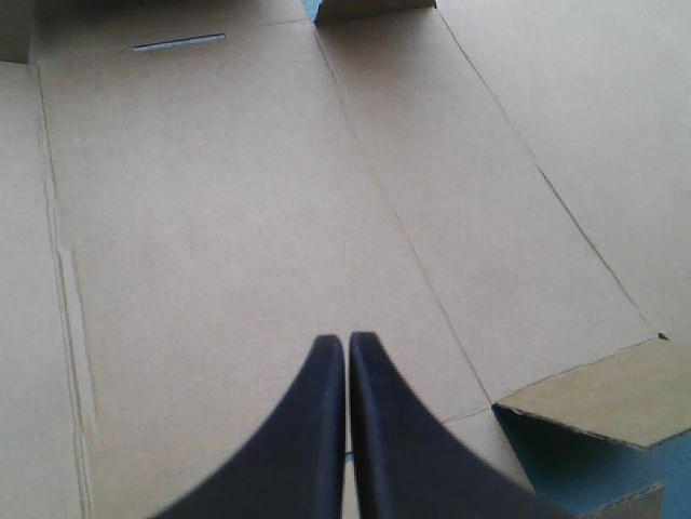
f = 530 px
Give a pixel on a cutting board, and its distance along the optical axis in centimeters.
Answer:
no cutting board in this image
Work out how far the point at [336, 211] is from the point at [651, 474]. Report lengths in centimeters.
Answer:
20.2 cm
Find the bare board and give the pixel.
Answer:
[271, 216]
